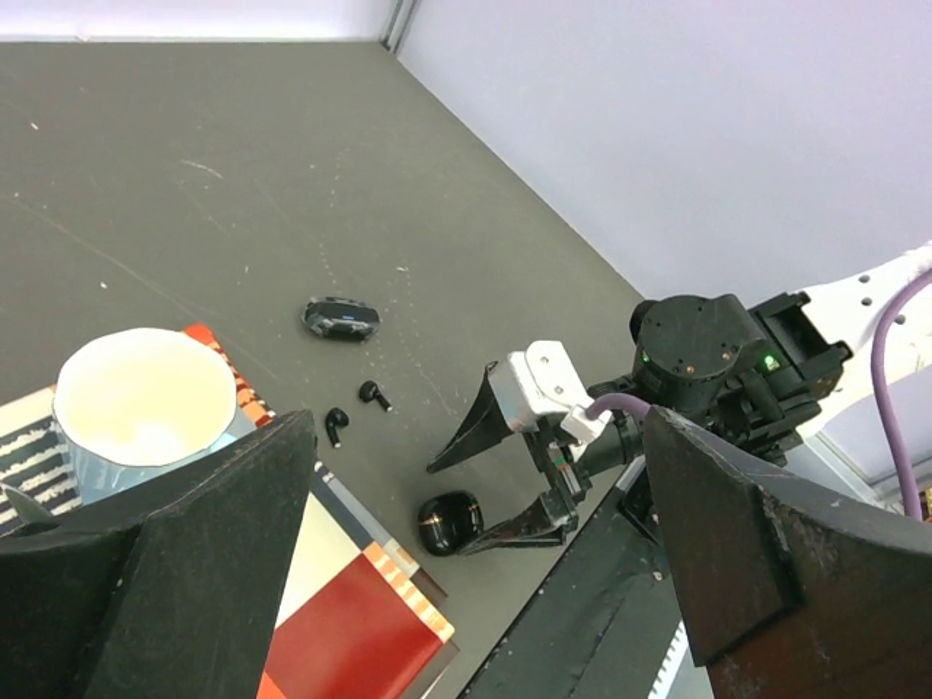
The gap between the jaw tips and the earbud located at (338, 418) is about 0.324 meters.
